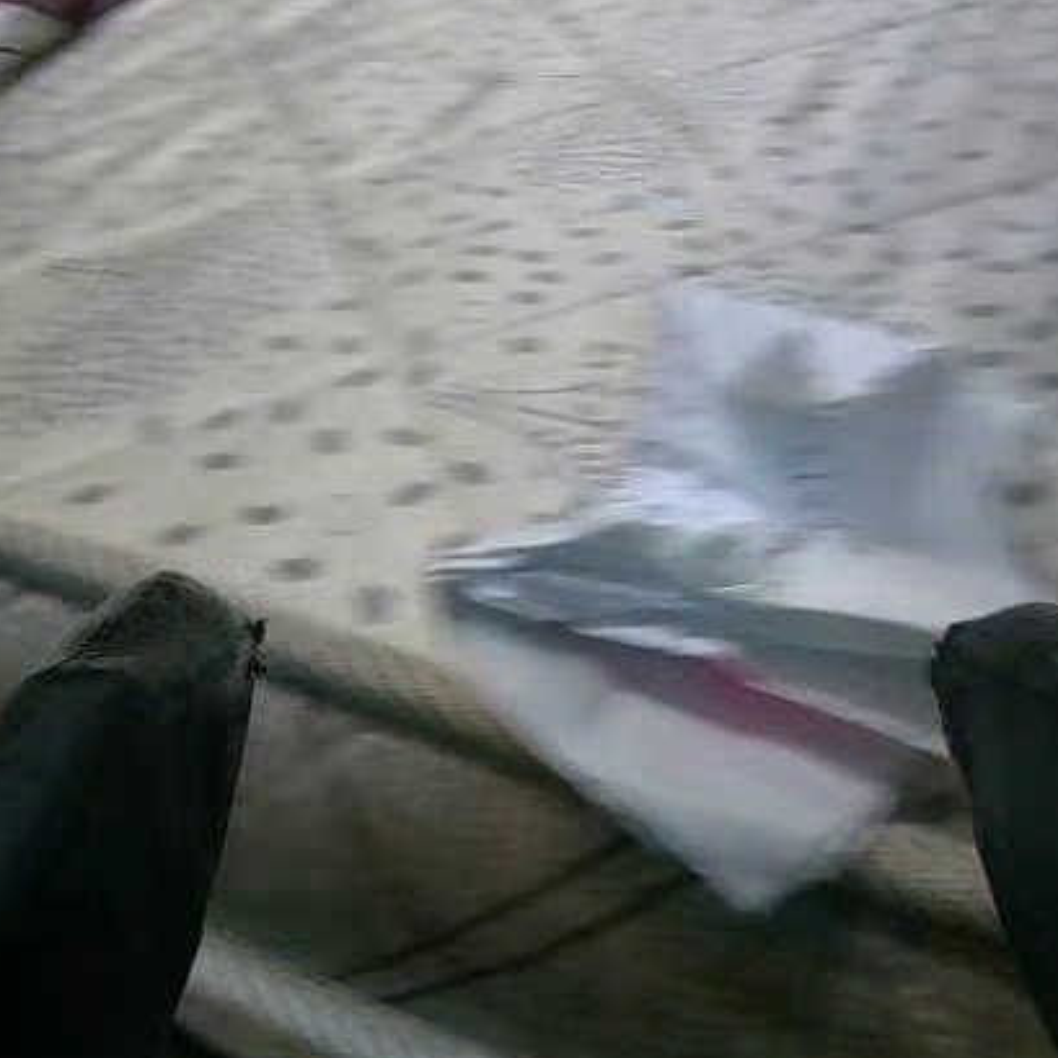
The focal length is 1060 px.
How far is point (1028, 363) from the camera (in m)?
0.200
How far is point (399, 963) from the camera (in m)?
0.176
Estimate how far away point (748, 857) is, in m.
0.128
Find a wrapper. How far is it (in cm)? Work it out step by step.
Location: (764, 585)
Opposite edges: (593, 801), (938, 357)
Size in pixels = √((938 - 593)² + (801 - 357)²) = 562 px
Physical size ≈ 7.2 cm
Distance = focal length · physical size / size in pixels = 1060 · 7.2 / 562 = 13.6 cm
